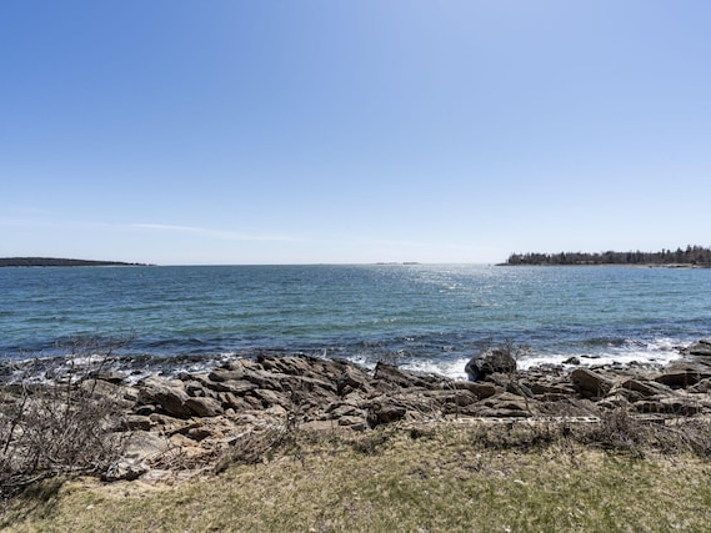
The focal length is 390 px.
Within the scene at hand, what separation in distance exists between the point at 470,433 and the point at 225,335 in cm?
2130

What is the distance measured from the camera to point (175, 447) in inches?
266

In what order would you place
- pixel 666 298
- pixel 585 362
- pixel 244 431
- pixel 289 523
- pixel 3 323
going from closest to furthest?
pixel 289 523
pixel 244 431
pixel 585 362
pixel 3 323
pixel 666 298

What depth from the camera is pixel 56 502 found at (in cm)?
476

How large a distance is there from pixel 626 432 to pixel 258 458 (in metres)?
5.55

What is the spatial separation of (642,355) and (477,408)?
1612cm

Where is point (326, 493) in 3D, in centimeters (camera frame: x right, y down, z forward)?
(-34, 278, 473)

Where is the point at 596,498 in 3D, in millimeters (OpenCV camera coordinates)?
(2810, 2710, 4364)

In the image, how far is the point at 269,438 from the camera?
6.24 m

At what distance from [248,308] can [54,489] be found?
103ft

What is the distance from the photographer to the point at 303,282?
75846mm

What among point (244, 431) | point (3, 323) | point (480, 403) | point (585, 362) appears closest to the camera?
point (244, 431)

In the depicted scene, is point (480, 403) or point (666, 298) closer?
point (480, 403)

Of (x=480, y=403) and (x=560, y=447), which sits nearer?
(x=560, y=447)

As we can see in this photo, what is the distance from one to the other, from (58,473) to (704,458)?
28.6 ft

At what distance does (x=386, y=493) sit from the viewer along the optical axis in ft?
15.3

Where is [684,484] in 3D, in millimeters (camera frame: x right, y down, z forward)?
(4003, 2667, 4517)

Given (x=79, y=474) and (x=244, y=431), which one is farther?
(x=244, y=431)

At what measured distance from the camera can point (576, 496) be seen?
442 centimetres

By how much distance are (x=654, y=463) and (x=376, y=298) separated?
39484mm

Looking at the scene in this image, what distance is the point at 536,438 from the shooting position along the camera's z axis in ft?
18.9

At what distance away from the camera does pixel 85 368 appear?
5977 millimetres

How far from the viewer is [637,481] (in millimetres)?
4648
